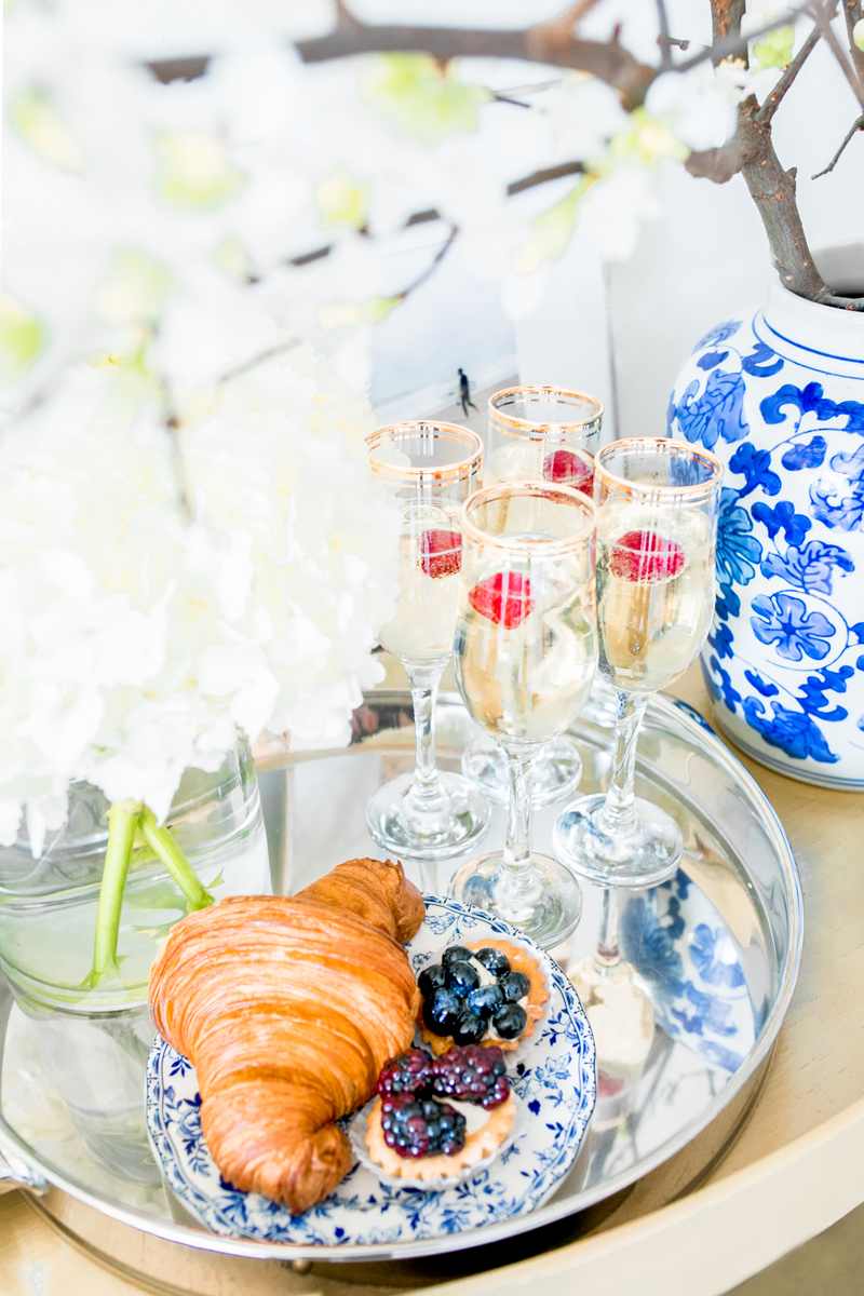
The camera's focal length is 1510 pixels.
Does the blackberry tart near (436,1117) surpass 10 cm in width? Return JSON.
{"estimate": false}
How wide must the gripper open to fit around the champagne flute near (524,673)? Use centimetres. Return JSON.
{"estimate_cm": 5.7}
Does the blue and white plate near (361,1191) fit in 9 cm of space side to side? Return JSON.
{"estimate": false}
